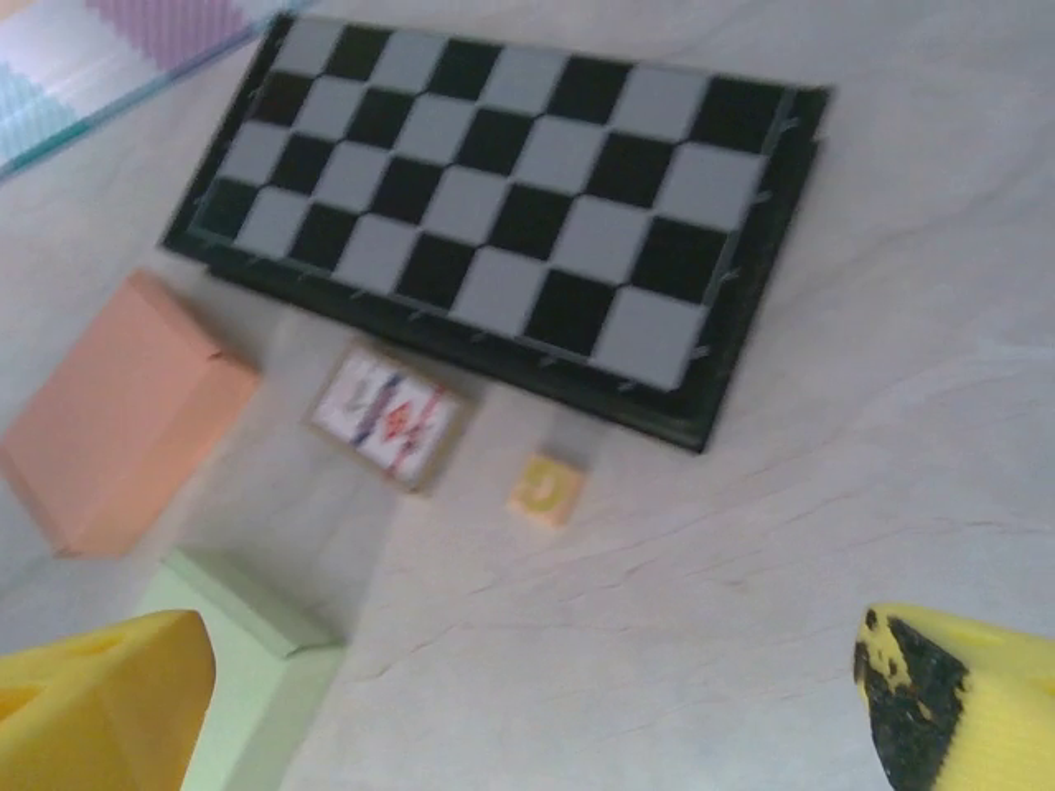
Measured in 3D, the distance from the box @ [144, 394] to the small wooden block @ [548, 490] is 25 cm.
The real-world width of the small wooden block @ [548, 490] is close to 3 cm.
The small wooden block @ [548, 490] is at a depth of 32 cm.
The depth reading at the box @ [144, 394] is 39 cm.
